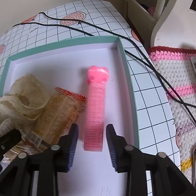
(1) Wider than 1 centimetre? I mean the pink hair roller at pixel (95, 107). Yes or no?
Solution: yes
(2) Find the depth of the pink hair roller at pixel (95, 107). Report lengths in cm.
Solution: 12.9 centimetres
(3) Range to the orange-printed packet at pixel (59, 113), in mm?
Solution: 139 millimetres
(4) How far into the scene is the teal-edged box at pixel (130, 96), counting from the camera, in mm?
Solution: 142 millimetres
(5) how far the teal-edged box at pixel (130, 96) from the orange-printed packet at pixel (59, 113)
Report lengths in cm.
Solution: 9.4 centimetres
